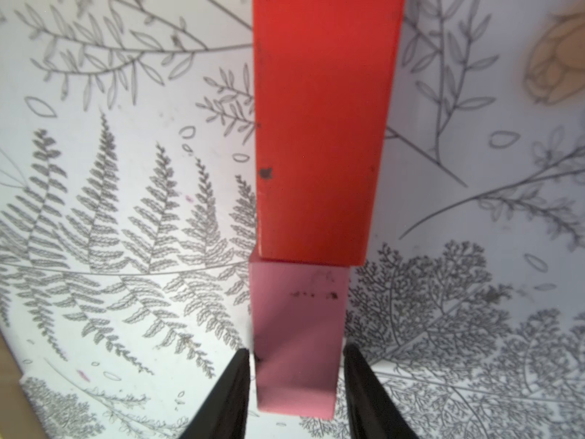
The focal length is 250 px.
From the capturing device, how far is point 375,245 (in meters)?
0.083

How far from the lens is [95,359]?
120mm

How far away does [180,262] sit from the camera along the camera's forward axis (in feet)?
0.309

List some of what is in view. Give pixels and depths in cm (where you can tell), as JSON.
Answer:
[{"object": "pink block", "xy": [298, 304], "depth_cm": 7.4}, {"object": "red block", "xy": [323, 132]}]

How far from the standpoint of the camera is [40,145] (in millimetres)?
84

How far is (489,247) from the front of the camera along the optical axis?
0.078 m

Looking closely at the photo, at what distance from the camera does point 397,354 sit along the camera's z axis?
97 millimetres

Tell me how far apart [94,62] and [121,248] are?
2.31 inches

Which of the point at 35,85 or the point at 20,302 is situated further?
the point at 20,302

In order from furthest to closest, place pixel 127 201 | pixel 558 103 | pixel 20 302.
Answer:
1. pixel 20 302
2. pixel 127 201
3. pixel 558 103

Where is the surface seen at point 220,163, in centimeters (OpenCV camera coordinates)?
(-2.3, -1.7, 7.9)

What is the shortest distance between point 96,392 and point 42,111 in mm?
128

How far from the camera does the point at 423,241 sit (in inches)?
3.16

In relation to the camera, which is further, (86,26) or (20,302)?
(20,302)

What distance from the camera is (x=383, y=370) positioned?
0.331ft

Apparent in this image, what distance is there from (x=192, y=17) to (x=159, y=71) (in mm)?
17

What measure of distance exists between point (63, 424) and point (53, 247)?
11.3cm

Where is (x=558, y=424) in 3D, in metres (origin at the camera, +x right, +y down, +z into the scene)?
(0.110, 0.080, 0.100)
